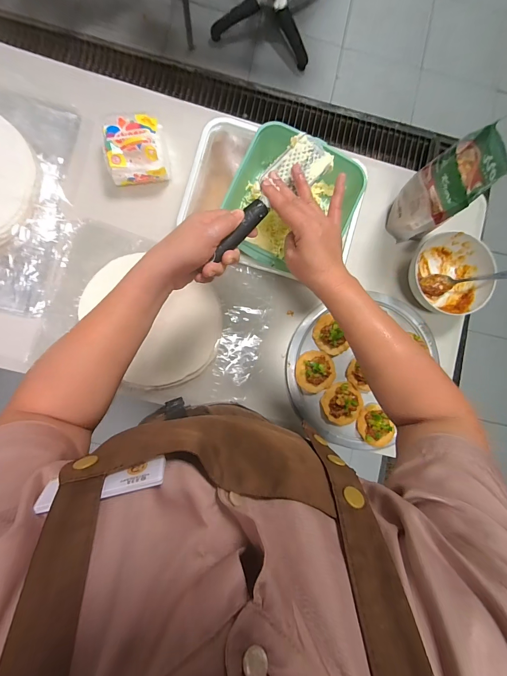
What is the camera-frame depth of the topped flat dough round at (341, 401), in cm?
59.4
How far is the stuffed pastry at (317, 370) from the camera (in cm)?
59.1
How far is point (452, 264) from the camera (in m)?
0.57
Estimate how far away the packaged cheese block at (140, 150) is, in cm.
56.1
